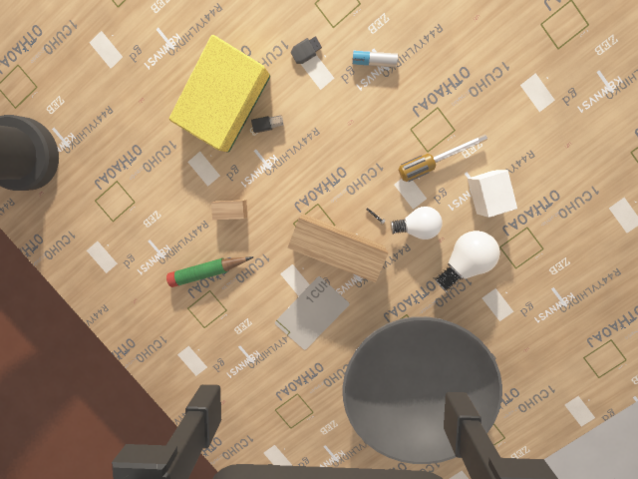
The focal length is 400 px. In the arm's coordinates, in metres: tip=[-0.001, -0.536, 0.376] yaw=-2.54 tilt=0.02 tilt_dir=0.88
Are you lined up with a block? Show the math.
Block: at (338, 247)
Going straight down, the gripper lands at: (338, 262)
Error right in the picture ≈ 0.001 m
Error up in the picture ≈ 0.017 m
Picture right, in the arm's axes = (cos(yaw), sin(yaw)) = (cos(-2.54), sin(-2.54)) = (-0.824, -0.566)
Picture up, in the arm's axes = (-sin(yaw), cos(yaw)) = (0.566, -0.824)
Move = error right × picture right + error up × picture up = 0.001 × (-0.824, -0.566) + 0.017 × (0.566, -0.824) = (0.009, -0.015) m
Goal = tip + move = (-0.001, -0.536) + (0.009, -0.015) = (0.008, -0.551) m
Length of the move = √(0.009² + (-0.015)²) = 0.017 m
Lined up (within 0.02 m)? 0.017 < 0.02, so yes
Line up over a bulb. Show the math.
Bulb: at (419, 224)
Going straight down, the gripper lands at: (338, 262)
Error right in the picture ≈ 0.090 m
Error up in the picture ≈ 0.043 m
Picture right, in the arm's axes = (cos(yaw), sin(yaw)) = (cos(-2.54), sin(-2.54)) = (-0.824, -0.566)
Picture up, in the arm's axes = (-sin(yaw), cos(yaw)) = (0.566, -0.824)
Move = error right × picture right + error up × picture up = 0.090 × (-0.824, -0.566) + 0.043 × (0.566, -0.824) = (-0.050, -0.086) m
Goal = tip + move = (-0.001, -0.536) + (-0.050, -0.086) = (-0.051, -0.622) m
Length of the move = √((-0.050)² + (-0.086)²) = 0.099 m
Lined up before the move (within 0.02 m)? 0.099 ≥ 0.02, so no
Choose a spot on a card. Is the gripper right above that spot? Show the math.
Card: at (312, 312)
Going straight down, the gripper lands at: (338, 262)
Error right in the picture ≈ -0.032 m
Error up in the picture ≈ -0.076 m
Picture right, in the arm's axes = (cos(yaw), sin(yaw)) = (cos(-2.54), sin(-2.54)) = (-0.824, -0.566)
Picture up, in the arm's axes = (-sin(yaw), cos(yaw)) = (0.566, -0.824)
Move = error right × picture right + error up × picture up = -0.032 × (-0.824, -0.566) + (-0.076) × (0.566, -0.824) = (-0.017, 0.081) m
Goal = tip + move = (-0.001, -0.536) + (-0.017, 0.081) = (-0.018, -0.455) m
Length of the move = √((-0.017)² + 0.081²) = 0.083 m
Lined up (within 0.02 m)? 0.083 ≥ 0.02, so no
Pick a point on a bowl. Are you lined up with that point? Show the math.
Bowl: at (416, 386)
Going straight down, the gripper lands at: (338, 262)
Error right in the picture ≈ 0.102 m
Error up in the picture ≈ -0.169 m
Picture right, in the arm's axes = (cos(yaw), sin(yaw)) = (cos(-2.54), sin(-2.54)) = (-0.824, -0.566)
Picture up, in the arm's axes = (-sin(yaw), cos(yaw)) = (0.566, -0.824)
Move = error right × picture right + error up × picture up = 0.102 × (-0.824, -0.566) + (-0.169) × (0.566, -0.824) = (-0.180, 0.082) m
Goal = tip + move = (-0.001, -0.536) + (-0.180, 0.082) = (-0.181, -0.454) m
Length of the move = √((-0.180)² + 0.082²) = 0.198 m
Lined up (within 0.02 m)? 0.198 ≥ 0.02, so no
